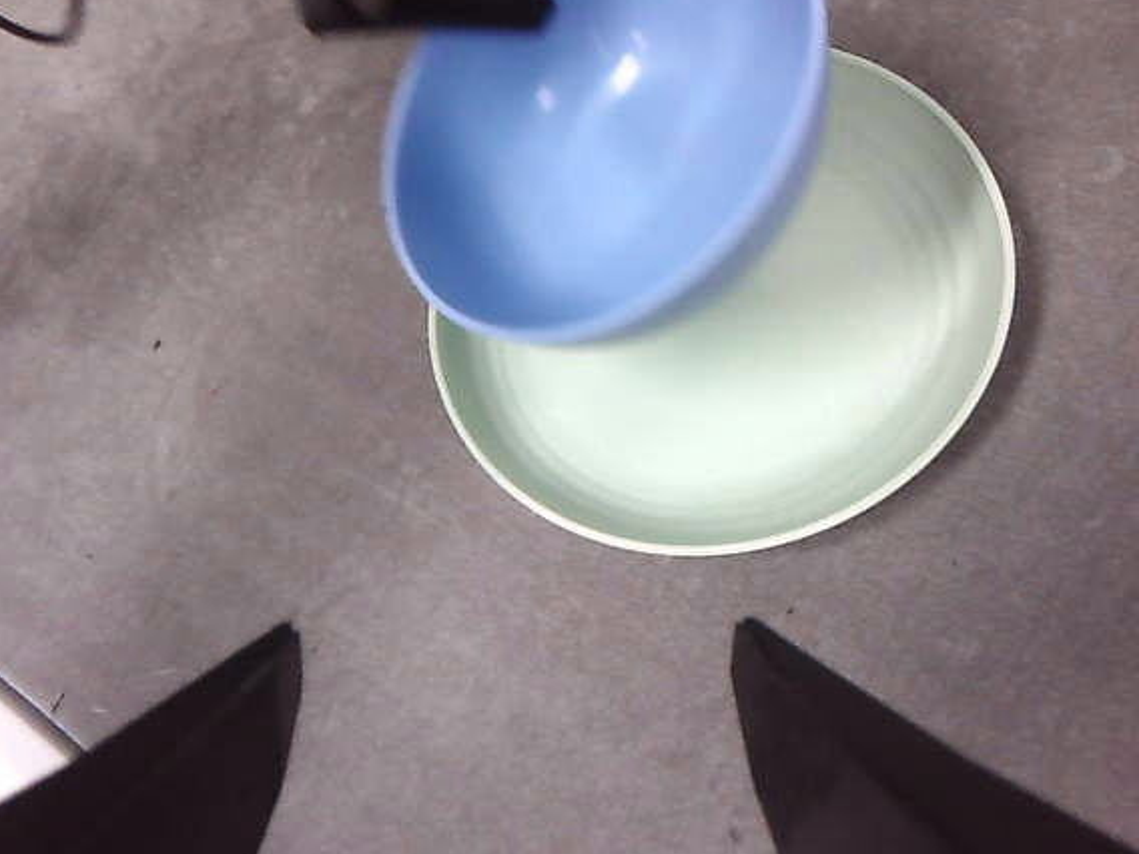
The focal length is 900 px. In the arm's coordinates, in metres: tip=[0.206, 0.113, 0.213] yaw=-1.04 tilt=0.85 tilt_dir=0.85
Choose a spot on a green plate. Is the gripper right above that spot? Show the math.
Green plate: at (758, 395)
Going straight down, the gripper lands at: (715, 762)
Gap right in the picture ≈ 0.027 m
Gap up in the picture ≈ 0.121 m
Picture right, in the arm's axes = (cos(yaw), sin(yaw)) = (cos(-1.04), sin(-1.04)) = (0.506, -0.862)
Picture up, in the arm's axes = (-sin(yaw), cos(yaw)) = (0.862, 0.506)
Move = gap right * picture right + gap up * picture up = 0.027 * (0.506, -0.862) + 0.121 * (0.862, 0.506) = (0.118, 0.038) m
New position = tip + move = (0.206, 0.113) + (0.118, 0.038) = (0.324, 0.151) m
Length of the move = sqrt(0.118^2 + 0.038^2) = 0.124 m
Lined up (within 0.02 m)? 0.124 >= 0.02, so no
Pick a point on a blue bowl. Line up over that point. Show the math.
Blue bowl: at (608, 137)
Going straight down, the gripper lands at: (715, 762)
Gap right in the picture ≈ -0.005 m
Gap up in the picture ≈ 0.177 m
Picture right, in the arm's axes = (cos(yaw), sin(yaw)) = (cos(-1.04), sin(-1.04)) = (0.506, -0.862)
Picture up, in the arm's axes = (-sin(yaw), cos(yaw)) = (0.862, 0.506)
Move = gap right * picture right + gap up * picture up = -0.005 * (0.506, -0.862) + 0.177 * (0.862, 0.506) = (0.150, 0.094) m
New position = tip + move = (0.206, 0.113) + (0.150, 0.094) = (0.356, 0.207) m
Length of the move = sqrt(0.150^2 + 0.094^2) = 0.177 m
Lined up before moving (within 0.02 m)? 0.177 >= 0.02, so no
